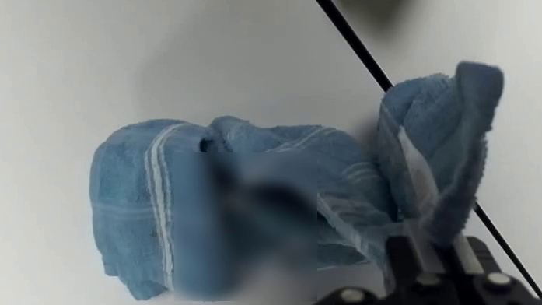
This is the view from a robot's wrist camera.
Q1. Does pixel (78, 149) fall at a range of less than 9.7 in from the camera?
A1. No.

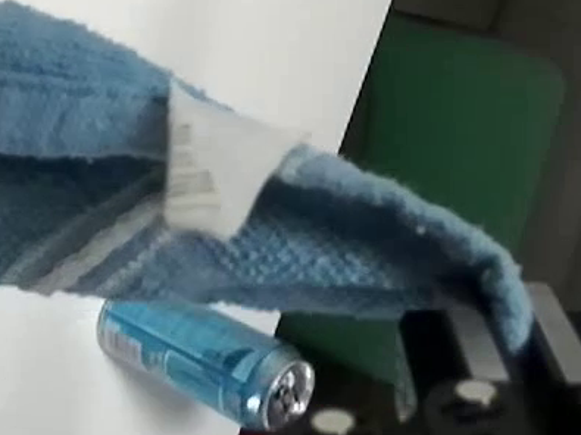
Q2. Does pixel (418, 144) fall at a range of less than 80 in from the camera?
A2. Yes.

